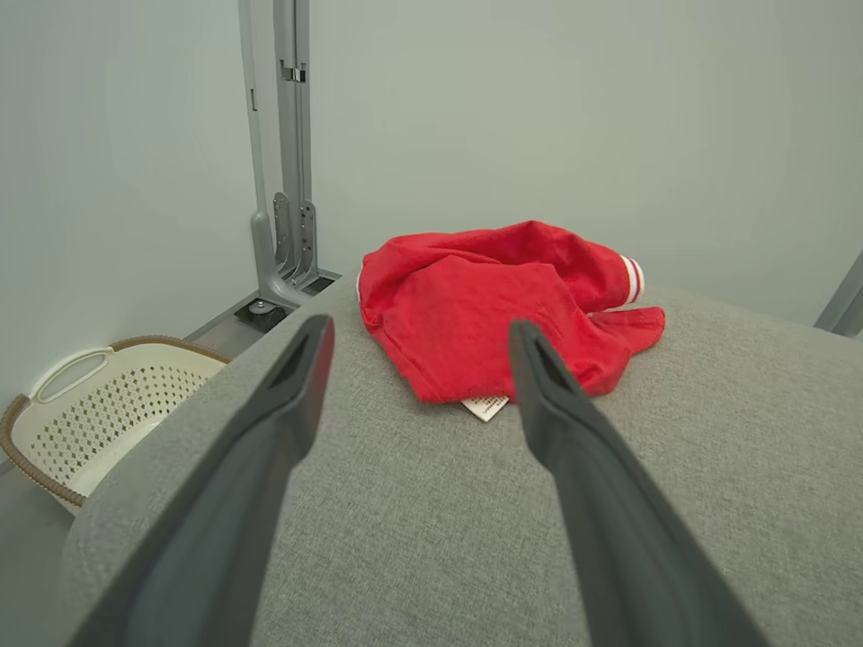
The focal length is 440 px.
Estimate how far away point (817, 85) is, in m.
0.51
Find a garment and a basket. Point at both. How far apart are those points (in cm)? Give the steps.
Garment: at (489, 305), depth ≈ 28.3 cm
Basket: at (102, 408), depth ≈ 56.8 cm
Offset across the image ≈ 47.1 cm
Depth offset = 56.8 − 28.3 = 28.5 cm
Total distance = √(offset across the image² + depth offset²) = √(47.1² + 28.5²) = 55.1 cm
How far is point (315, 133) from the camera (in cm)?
70.6
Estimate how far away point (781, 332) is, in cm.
38.4
